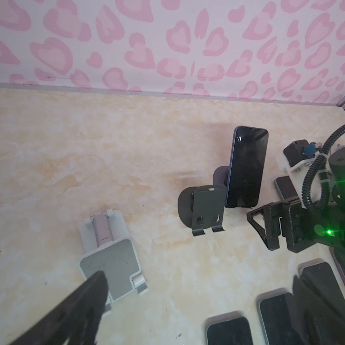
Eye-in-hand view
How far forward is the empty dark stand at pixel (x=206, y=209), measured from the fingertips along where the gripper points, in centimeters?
20.5cm.

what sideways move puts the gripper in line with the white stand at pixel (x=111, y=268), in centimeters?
Left by 11.4cm.

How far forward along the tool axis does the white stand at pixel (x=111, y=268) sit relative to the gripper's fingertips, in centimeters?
11.2cm.

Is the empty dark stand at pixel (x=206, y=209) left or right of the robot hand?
Right.

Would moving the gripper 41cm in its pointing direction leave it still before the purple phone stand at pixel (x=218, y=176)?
No.

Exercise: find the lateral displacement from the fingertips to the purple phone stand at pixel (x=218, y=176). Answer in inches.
Right by 1.8in.

